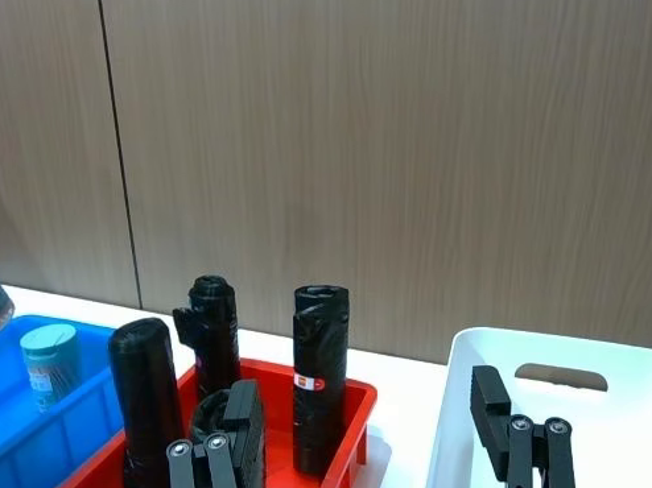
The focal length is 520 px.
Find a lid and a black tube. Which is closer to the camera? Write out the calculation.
Lid: at (49, 338), depth ≈ 50.3 cm
Black tube: at (322, 307), depth ≈ 41.3 cm
Depths: 41.3 < 50.3
Closer to the camera: black tube
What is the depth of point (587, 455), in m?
0.464
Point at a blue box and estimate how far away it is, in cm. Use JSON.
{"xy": [3, 453], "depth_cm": 37.6}
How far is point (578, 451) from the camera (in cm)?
46.7
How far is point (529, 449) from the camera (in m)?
0.129
